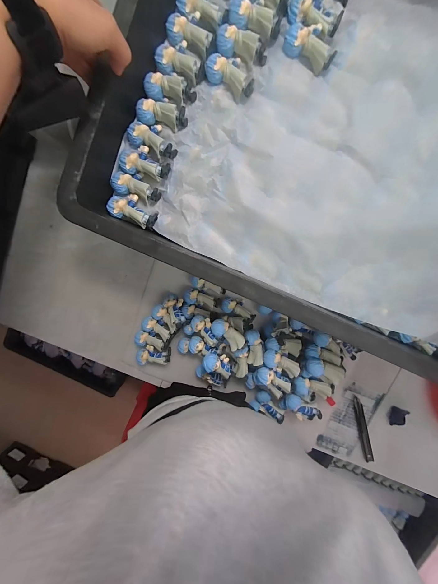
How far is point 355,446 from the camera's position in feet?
1.571

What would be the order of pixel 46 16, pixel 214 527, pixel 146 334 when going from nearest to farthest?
pixel 214 527, pixel 46 16, pixel 146 334

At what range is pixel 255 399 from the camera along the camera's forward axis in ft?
1.516

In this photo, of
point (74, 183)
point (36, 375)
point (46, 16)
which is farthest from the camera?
point (36, 375)

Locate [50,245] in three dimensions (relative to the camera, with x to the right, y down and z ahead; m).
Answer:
(-0.308, -0.086, 0.452)

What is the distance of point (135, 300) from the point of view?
0.463m

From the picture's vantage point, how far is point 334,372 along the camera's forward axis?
1.263 feet

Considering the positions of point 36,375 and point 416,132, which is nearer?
point 416,132

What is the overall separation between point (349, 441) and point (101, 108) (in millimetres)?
653

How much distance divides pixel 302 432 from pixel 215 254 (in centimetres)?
38.8

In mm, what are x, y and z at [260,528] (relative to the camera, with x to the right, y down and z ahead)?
(28, 159, 167)

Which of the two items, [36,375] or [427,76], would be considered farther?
[36,375]

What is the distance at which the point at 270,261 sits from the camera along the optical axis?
333 mm

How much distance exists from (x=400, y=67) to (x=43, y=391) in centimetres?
155.6

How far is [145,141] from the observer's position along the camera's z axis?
1.019 feet

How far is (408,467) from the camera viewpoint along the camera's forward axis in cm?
46.7

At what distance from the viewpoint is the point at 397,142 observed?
310 mm

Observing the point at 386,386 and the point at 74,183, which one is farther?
the point at 386,386

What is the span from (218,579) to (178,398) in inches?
11.70

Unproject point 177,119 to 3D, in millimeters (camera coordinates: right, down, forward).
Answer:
(-51, -211, 304)

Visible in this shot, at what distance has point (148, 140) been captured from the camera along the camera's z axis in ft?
1.009

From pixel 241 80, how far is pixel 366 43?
0.161 m

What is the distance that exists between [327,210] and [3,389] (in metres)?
1.415
